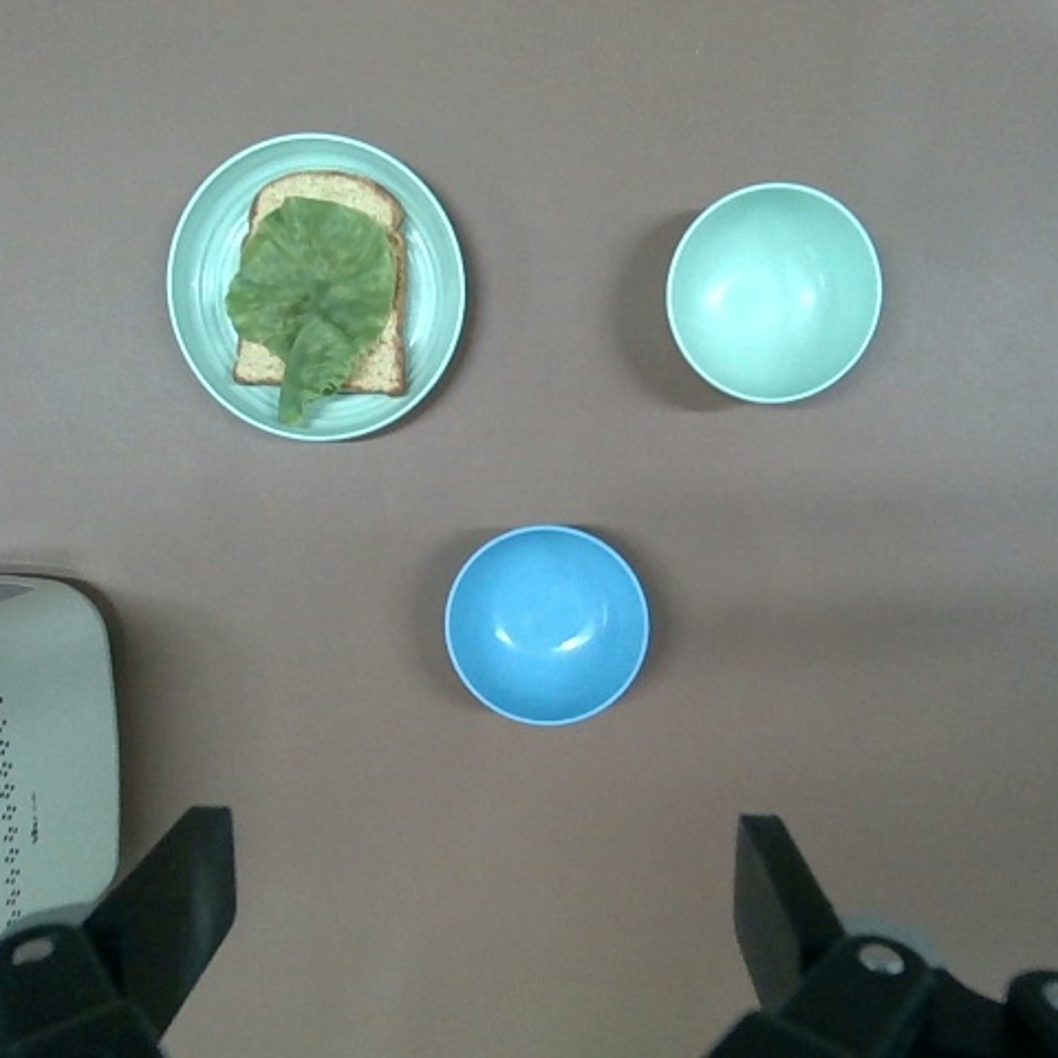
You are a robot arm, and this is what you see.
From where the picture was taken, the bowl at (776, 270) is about 57.4 cm away.
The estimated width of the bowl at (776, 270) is 13.5 cm.
